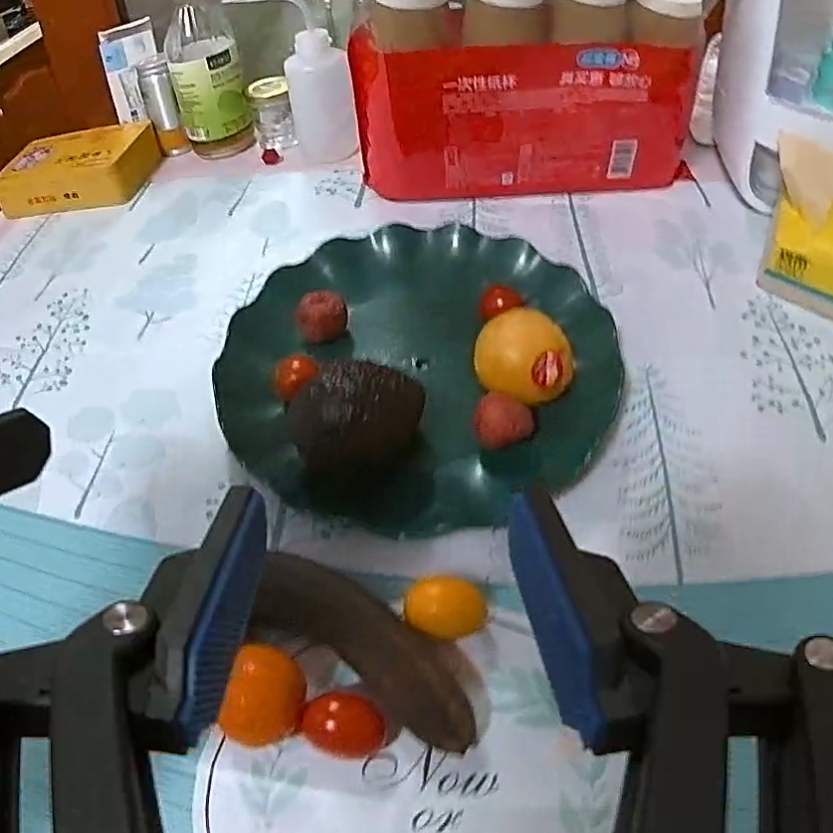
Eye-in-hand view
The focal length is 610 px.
Locate the dark brown avocado first; is the dark green scalloped plastic plate located at 594,393 on its left or right side in the image?
A. right B. left
A.
From this view, does the dark brown avocado appear narrower than 3 cm?
A. No B. Yes
A.
In camera-relative terms, what left/right, up/down and forward/back movement carries the dark green scalloped plastic plate located at 594,393 to the position of the sticker located at 548,370?
A. 3.1 cm to the right; 1.4 cm up; 1.2 cm back B. 3.1 cm to the left; 1.4 cm up; 1.2 cm back
B.
Quick one: in the image, is the dark green scalloped plastic plate located at 594,393 down or up from the blackened overripe banana?
A. up B. down
A.
quick one: does the blackened overripe banana move right or left to get to the sticker?
A. left B. right
B.
